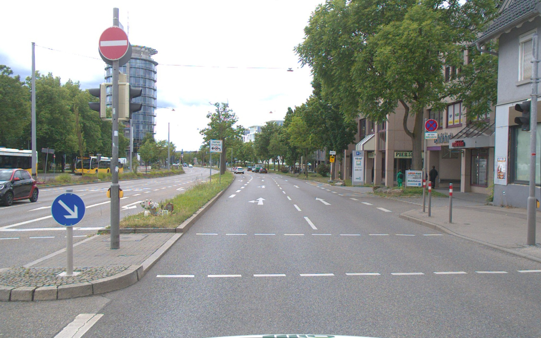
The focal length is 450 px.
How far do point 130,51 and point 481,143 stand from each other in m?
23.1

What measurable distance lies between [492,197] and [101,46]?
16.8 meters

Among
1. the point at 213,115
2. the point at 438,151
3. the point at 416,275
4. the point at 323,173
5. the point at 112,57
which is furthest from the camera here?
the point at 213,115

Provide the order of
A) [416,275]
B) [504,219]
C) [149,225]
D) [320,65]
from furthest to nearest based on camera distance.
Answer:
[320,65] → [504,219] → [149,225] → [416,275]

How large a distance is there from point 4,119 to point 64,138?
1642 cm

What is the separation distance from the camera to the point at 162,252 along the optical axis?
7.92m

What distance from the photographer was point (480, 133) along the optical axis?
26848mm

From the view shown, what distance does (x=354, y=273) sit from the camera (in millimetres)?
6617

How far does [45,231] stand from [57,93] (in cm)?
6855

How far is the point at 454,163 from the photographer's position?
37.8 metres

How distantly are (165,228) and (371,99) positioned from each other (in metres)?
16.1

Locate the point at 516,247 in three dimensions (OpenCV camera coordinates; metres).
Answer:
(4.77, 1.52, 8.97)

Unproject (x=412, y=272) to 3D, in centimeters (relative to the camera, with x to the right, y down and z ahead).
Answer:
(204, 151, 678)

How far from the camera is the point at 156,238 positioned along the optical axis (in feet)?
31.4

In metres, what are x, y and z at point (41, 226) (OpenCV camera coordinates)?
(-6.34, 1.57, 12.35)

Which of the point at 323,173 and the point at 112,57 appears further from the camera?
the point at 323,173

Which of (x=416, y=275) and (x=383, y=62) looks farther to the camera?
(x=383, y=62)

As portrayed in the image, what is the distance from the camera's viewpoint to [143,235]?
396 inches

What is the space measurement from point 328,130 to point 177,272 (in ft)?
146

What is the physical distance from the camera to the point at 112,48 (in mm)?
8370

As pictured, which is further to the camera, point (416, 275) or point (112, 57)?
point (112, 57)

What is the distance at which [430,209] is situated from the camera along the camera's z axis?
53.5ft

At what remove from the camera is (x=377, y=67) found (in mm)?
22859
